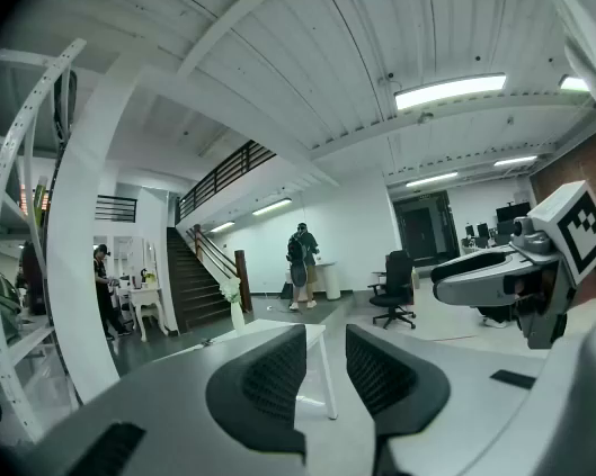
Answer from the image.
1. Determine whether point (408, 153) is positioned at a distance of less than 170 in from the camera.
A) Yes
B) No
A) Yes
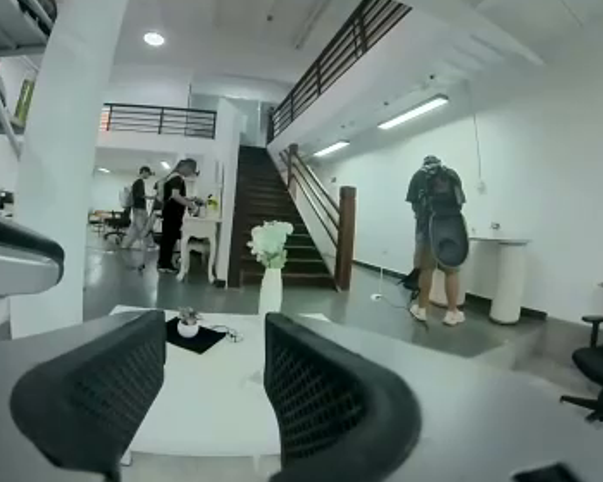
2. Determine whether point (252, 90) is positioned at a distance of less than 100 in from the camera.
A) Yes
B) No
B) No
